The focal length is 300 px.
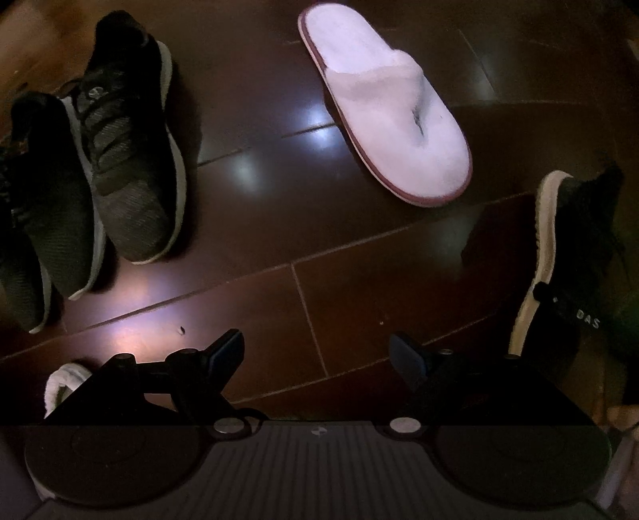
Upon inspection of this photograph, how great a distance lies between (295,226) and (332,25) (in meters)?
0.226

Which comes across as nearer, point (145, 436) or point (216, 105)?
point (145, 436)

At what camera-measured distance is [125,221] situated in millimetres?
221

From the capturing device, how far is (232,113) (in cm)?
26.7

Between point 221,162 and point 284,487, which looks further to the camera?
point 221,162

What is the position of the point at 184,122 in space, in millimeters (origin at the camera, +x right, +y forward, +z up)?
(-143, 264, 153)

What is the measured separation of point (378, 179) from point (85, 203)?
0.296 m

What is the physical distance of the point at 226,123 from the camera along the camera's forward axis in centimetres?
26.8

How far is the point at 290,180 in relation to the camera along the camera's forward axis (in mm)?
275

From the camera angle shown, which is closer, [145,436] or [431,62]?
[145,436]

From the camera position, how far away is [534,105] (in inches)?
11.28

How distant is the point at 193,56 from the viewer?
0.259 meters

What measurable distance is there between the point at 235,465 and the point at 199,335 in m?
0.254

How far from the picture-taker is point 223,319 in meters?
0.278

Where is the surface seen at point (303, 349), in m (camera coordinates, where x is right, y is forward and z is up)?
(-0.017, 0.284, -0.077)

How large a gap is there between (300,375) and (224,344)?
0.186 metres

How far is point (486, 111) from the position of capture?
283 mm

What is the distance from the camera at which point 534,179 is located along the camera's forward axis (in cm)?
29.0

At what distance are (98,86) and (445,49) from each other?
37.9 centimetres

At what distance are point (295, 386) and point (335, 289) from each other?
106 mm

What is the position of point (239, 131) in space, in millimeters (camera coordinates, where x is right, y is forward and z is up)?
(-81, 269, 136)
